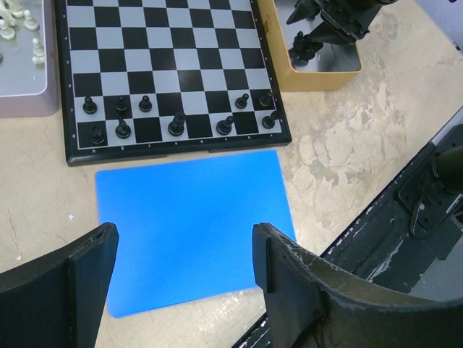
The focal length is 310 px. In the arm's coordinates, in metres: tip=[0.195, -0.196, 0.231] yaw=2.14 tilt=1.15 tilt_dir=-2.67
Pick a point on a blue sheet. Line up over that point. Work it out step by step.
Blue sheet: pixel (184, 208)
Going straight down, the gripper lands at: (156, 256)
Error right in the picture ≈ 0.029 m
Error up in the picture ≈ 0.055 m
Picture right, in the arm's axes = (cos(yaw), sin(yaw)) = (cos(2.14), sin(2.14)) = (-0.539, 0.842)
Picture up, in the arm's axes = (-sin(yaw), cos(yaw)) = (-0.842, -0.539)
Move = error right × picture right + error up × picture up = 0.029 × (-0.539, 0.842) + 0.055 × (-0.842, -0.539) = (-0.062, -0.005) m
Goal = tip + move = (0.195, -0.196) + (-0.062, -0.005) = (0.133, -0.201) m
Distance to move = √((-0.062)² + (-0.005)²) = 0.062 m
Lined up before the move (within 0.02 m)? 0.062 ≥ 0.02, so no
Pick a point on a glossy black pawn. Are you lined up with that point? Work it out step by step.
Glossy black pawn: pixel (224, 125)
Going straight down, the gripper lands at: (156, 256)
Error right in the picture ≈ 0.074 m
Error up in the picture ≈ 0.158 m
Picture right, in the arm's axes = (cos(yaw), sin(yaw)) = (cos(2.14), sin(2.14)) = (-0.539, 0.842)
Picture up, in the arm's axes = (-sin(yaw), cos(yaw)) = (-0.842, -0.539)
Move = error right × picture right + error up × picture up = 0.074 × (-0.539, 0.842) + 0.158 × (-0.842, -0.539) = (-0.173, -0.023) m
Goal = tip + move = (0.195, -0.196) + (-0.173, -0.023) = (0.022, -0.219) m
Distance to move = √((-0.173)² + (-0.023)²) = 0.175 m
Lined up (within 0.02 m)? 0.175 ≥ 0.02, so no
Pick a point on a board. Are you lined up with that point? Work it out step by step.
Board: pixel (176, 51)
Going straight down, the gripper lands at: (156, 256)
Error right in the picture ≈ 0.010 m
Error up in the picture ≈ 0.258 m
Picture right, in the arm's axes = (cos(yaw), sin(yaw)) = (cos(2.14), sin(2.14)) = (-0.539, 0.842)
Picture up, in the arm's axes = (-sin(yaw), cos(yaw)) = (-0.842, -0.539)
Move = error right × picture right + error up × picture up = 0.010 × (-0.539, 0.842) + 0.258 × (-0.842, -0.539) = (-0.223, -0.131) m
Goal = tip + move = (0.195, -0.196) + (-0.223, -0.131) = (-0.028, -0.327) m
Distance to move = √((-0.223)² + (-0.131)²) = 0.259 m
Lined up (within 0.02 m)? 0.259 ≥ 0.02, so no
